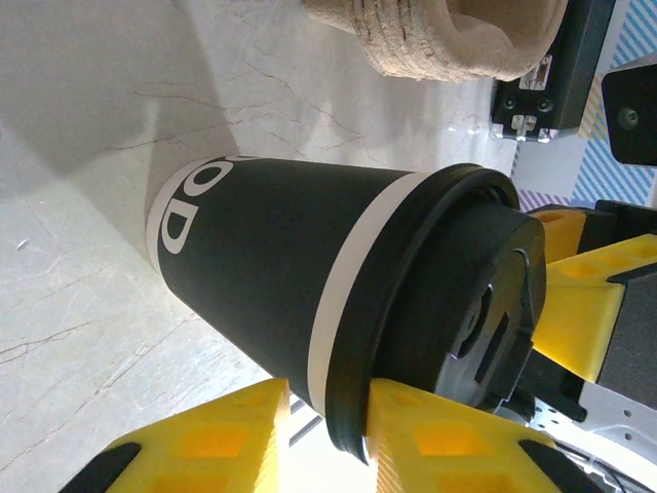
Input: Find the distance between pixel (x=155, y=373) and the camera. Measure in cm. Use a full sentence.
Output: The z-distance from the camera to pixel (x=155, y=373) is 17.8 cm.
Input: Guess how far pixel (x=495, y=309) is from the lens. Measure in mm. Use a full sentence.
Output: Looking through the camera, pixel (x=495, y=309) is about 101 mm away.
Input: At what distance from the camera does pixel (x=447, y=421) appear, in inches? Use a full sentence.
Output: In this image, the depth of pixel (x=447, y=421) is roughly 2.8 in.
